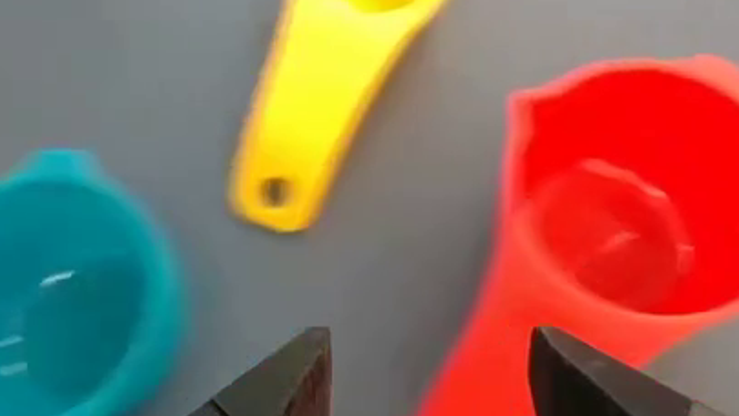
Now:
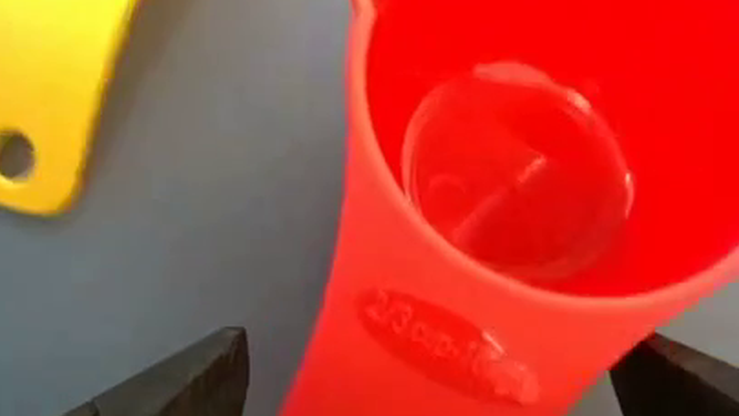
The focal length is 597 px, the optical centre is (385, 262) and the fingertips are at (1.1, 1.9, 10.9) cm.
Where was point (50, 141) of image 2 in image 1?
[299, 186]
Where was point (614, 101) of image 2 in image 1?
[677, 193]
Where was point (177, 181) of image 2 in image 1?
[377, 219]
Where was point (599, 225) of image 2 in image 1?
[664, 275]
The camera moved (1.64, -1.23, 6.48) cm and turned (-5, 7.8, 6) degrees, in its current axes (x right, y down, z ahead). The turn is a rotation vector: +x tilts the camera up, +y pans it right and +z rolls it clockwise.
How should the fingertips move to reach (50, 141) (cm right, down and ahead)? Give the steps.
Match in image 1: (299, 186)
Lens distortion: small
Without the rotation = (299, 186) rotated by (5, -7.8, -6) degrees = (201, 143)
Shift in x = 201 - 50 = 151 px
Pixels from centre = 201 - 385 = -184 px
Depth = (focal length × move right - pixels from centre × move ahead) / shift = (597 × 1.64 - (-184) × 6.48) / 151 = (979.08 - (-1192.32)) / 151 = 2171.4 / 151 = 14.4 cm
Right of the camera = (x - centre x) × depth / focal length = (50 - 385) × 14.4 / 597 = -8.1 cm
Down from the camera = (y - centre y) × depth / focal length = (141 - 262) × 14.4 / 597 = -2.9 cm
Offset = (right, down, depth) - fingertips = (-8.1, -2.9, 14.4) - (1.1, 1.9, 10.9) = (-9.2, -4.8, 3.5) cm
Between the fingers? no
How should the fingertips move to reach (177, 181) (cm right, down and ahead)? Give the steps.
Match in image 1: (377, 219)
Lens distortion: small
Without the rotation = (377, 219) rotated by (5, -7.8, -6) degrees = (287, 171)
Shift in x = 287 - 177 = 110 px
Pixels from centre = 287 - 385 = -98 px
Depth = (focal length × move right - pixels from centre × move ahead) / shift = (597 × 1.64 - (-98) × 6.48) / 110 = (979.08 - (-635.04)) / 110 = 1614.12 / 110 = 14.7 cm
Right of the camera = (x - centre x) × depth / focal length = (177 - 385) × 14.7 / 597 = -5.1 cm
Down from the camera = (y - centre y) × depth / focal length = (181 - 262) × 14.7 / 597 = -2.0 cm
Offset = (right, down, depth) - fingertips = (-5.1, -2.0, 14.7) - (1.1, 1.9, 10.9) = (-6.2, -3.9, 3.8) cm
Between the fingers? no
